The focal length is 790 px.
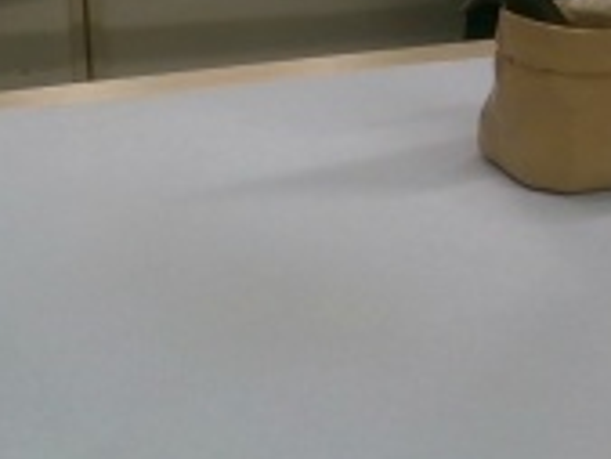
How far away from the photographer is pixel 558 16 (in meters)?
0.376

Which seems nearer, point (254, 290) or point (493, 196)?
point (254, 290)

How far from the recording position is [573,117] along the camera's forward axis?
1.190ft

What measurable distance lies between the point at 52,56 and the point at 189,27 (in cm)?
29.3

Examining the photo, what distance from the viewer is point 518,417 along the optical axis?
9.56 inches

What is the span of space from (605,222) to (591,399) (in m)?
0.127

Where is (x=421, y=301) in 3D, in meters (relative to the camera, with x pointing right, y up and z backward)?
(0.041, -0.026, -0.294)

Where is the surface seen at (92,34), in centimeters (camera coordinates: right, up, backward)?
(-43.0, 39.2, -153.6)

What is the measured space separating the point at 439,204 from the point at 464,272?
5.9cm

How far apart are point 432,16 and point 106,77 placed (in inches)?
30.23

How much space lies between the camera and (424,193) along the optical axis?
0.375 metres

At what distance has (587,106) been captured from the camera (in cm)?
36.0

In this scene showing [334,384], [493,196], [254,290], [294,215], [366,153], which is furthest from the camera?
[366,153]

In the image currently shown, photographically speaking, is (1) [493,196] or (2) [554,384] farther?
(1) [493,196]

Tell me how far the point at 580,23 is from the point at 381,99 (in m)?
0.130

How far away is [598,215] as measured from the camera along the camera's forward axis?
0.365m

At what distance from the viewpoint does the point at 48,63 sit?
1.510m

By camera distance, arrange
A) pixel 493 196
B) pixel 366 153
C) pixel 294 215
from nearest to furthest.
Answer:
pixel 294 215
pixel 493 196
pixel 366 153

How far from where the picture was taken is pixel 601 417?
245 millimetres

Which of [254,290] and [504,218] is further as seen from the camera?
[504,218]

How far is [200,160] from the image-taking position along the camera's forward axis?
39.3 cm

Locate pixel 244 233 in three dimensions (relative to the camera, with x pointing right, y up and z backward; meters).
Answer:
(-0.027, -0.001, -0.330)

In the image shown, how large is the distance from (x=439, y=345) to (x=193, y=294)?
8.9cm
